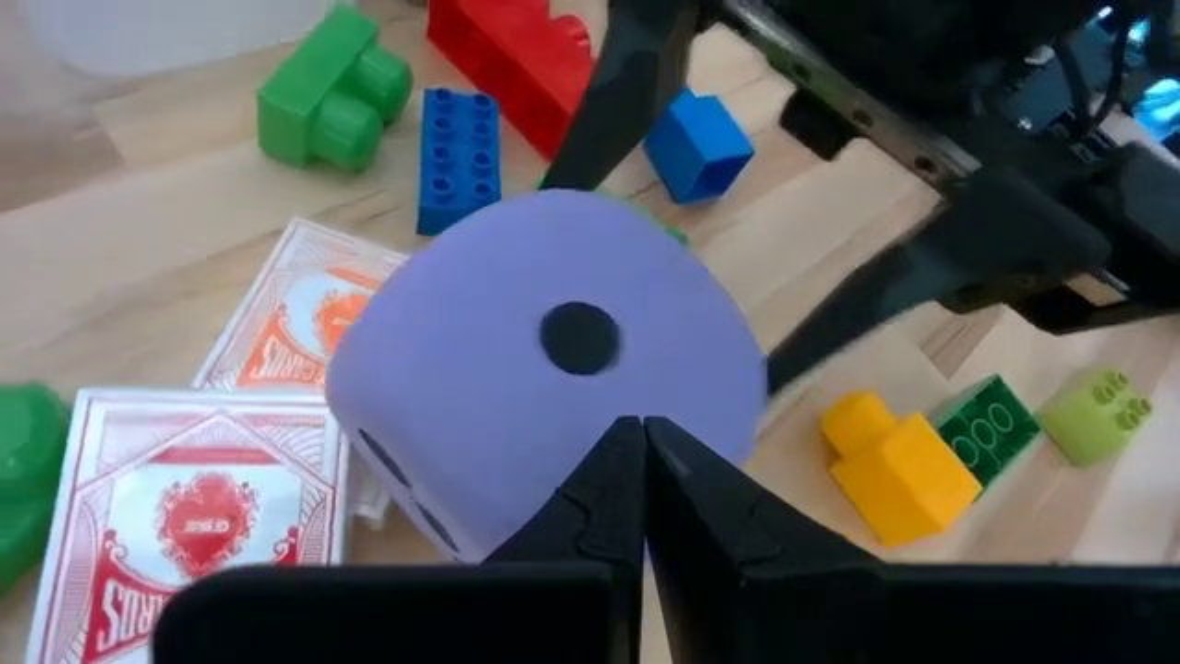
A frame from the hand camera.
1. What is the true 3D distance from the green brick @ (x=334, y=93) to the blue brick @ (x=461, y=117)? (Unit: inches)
Close to 2.0in.
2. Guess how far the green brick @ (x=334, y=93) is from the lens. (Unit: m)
About 0.228m from the camera.
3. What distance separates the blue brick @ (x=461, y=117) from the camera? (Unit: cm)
The depth is 25.2cm.
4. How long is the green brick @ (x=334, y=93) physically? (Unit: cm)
6.1cm.
